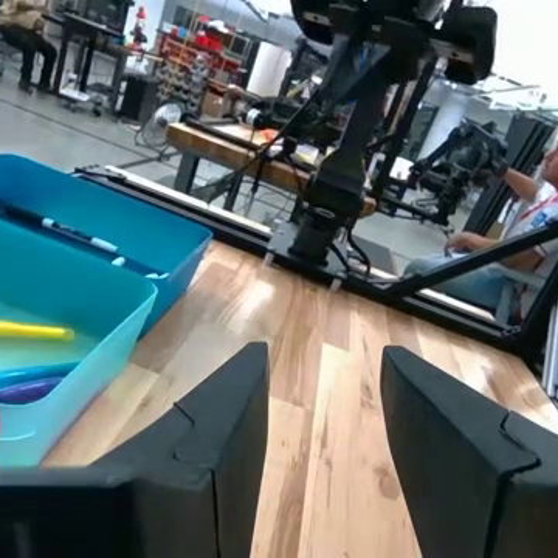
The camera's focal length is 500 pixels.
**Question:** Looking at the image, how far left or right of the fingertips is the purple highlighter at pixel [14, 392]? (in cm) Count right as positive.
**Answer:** -18.7

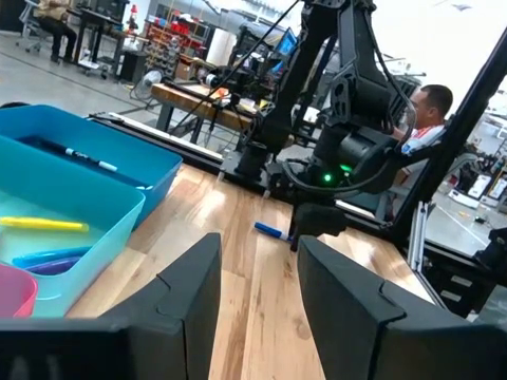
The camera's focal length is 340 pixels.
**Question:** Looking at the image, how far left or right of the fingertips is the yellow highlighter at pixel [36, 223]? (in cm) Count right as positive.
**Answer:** -22.7

